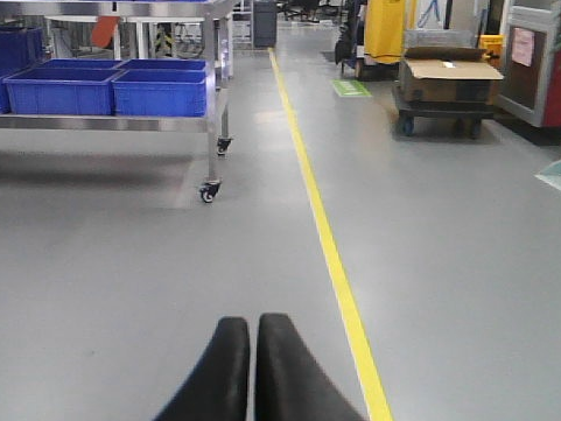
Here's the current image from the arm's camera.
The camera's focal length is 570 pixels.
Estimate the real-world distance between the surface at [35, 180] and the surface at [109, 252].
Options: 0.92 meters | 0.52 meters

0.92 meters

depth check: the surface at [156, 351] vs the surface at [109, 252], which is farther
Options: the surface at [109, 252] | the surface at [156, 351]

the surface at [109, 252]

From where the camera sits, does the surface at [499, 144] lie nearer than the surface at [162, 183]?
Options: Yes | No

No

